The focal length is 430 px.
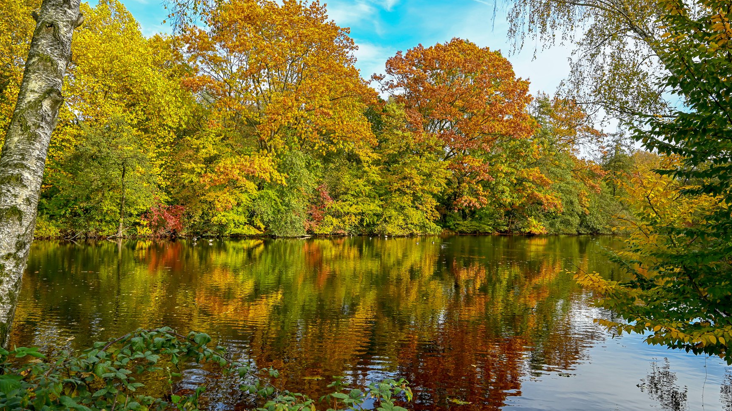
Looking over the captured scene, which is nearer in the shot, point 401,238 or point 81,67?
point 81,67

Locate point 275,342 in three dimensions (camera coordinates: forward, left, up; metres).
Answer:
(6.54, 1.39, -2.11)

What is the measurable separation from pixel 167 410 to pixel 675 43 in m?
6.11

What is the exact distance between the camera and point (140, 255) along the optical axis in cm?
1654

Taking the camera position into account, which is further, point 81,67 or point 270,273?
point 81,67

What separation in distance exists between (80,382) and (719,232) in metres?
5.07

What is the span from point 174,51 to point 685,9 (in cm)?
2623

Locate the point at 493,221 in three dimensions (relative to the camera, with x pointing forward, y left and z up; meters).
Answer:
(37.51, -11.31, -1.38)

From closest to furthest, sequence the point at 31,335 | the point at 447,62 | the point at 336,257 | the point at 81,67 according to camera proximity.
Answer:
the point at 31,335
the point at 336,257
the point at 81,67
the point at 447,62

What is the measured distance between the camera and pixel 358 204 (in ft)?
102

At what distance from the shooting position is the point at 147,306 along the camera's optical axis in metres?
8.44

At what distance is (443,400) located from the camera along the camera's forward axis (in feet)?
15.7

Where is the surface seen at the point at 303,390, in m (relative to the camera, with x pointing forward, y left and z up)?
(4.81, 0.70, -2.09)

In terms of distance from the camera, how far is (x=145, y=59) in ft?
82.5

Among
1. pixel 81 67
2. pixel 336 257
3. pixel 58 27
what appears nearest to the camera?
pixel 58 27

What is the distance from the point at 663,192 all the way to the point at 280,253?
15.3m

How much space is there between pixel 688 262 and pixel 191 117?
27.0 meters

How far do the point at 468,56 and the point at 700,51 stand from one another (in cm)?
2841

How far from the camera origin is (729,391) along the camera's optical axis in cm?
532

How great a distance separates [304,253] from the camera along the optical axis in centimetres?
1894

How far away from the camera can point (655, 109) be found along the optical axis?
9247mm

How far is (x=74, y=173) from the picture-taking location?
22373 mm

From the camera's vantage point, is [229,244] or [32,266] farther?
[229,244]
